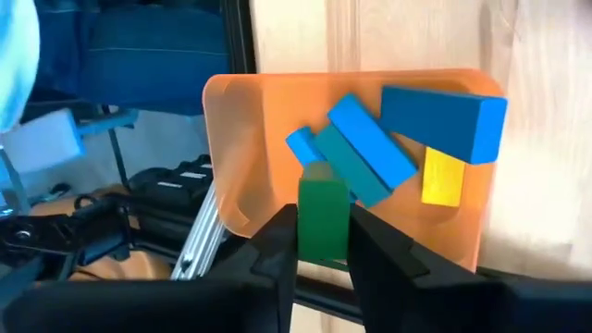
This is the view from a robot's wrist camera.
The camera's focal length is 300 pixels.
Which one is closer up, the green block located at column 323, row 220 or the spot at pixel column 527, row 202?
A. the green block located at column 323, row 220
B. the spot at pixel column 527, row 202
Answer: A. the green block located at column 323, row 220
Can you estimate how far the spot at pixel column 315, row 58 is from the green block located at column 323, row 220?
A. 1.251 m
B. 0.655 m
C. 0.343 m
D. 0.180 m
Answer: D. 0.180 m
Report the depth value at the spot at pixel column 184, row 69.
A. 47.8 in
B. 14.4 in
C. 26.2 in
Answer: C. 26.2 in
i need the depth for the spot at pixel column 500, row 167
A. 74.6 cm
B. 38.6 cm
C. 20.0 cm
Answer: C. 20.0 cm
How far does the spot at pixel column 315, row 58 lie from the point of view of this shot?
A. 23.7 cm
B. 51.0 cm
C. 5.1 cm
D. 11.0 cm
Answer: A. 23.7 cm
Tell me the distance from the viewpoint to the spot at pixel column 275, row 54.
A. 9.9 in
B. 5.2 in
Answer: A. 9.9 in
